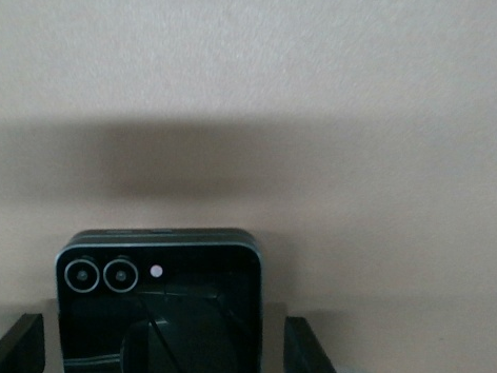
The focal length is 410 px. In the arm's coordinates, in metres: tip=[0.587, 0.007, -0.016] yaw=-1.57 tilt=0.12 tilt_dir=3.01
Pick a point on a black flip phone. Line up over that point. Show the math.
Black flip phone: pixel (160, 306)
Where the gripper would land: (165, 325)
Error right in the image ≈ 0.001 m
Error up in the image ≈ 0.022 m
Image right, in the arm's axes = (cos(yaw), sin(yaw)) = (cos(-1.57), sin(-1.57)) = (0.001, -1.000)
Image up, in the arm's axes = (-sin(yaw), cos(yaw)) = (1.000, 0.001)
Move = error right · image right + error up · image up = 0.001 · (0.001, -1.000) + 0.022 · (1.000, 0.001) = (0.022, -0.001) m
Goal = tip + move = (0.587, 0.007) + (0.022, -0.001) = (0.609, 0.006) m
Length of the move = √(0.022² + (-0.001)²) = 0.022 m
Lined up before moving (within 0.02 m)? 0.022 ≥ 0.02, so no
